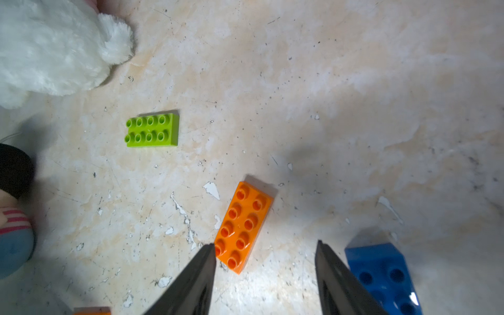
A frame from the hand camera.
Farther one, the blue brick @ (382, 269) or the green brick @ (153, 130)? That would be the green brick.
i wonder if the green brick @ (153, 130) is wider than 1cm Yes.
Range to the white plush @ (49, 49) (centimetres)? It's roughly 15.9cm from the lens.
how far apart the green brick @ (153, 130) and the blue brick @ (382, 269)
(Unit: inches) Around 8.6in, point to point.
